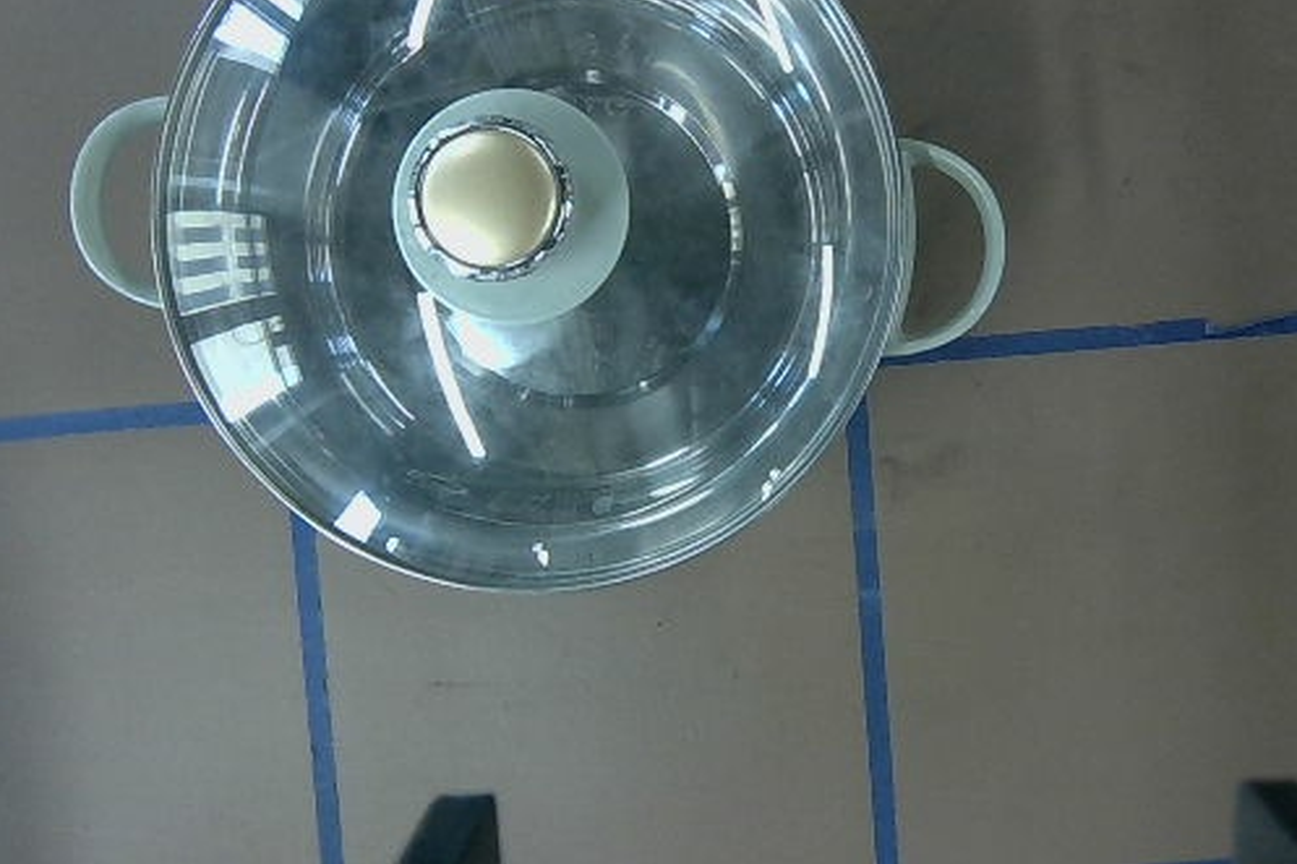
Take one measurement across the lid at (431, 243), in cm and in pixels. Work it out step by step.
Real size ≈ 24.0 cm
Endpoints: (173, 324), (880, 105)
Size in the image = √((880 - 173)² + (324 - 105)²) = 740 px
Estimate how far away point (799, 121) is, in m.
0.42
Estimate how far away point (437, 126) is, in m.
0.34
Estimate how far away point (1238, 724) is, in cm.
52.7
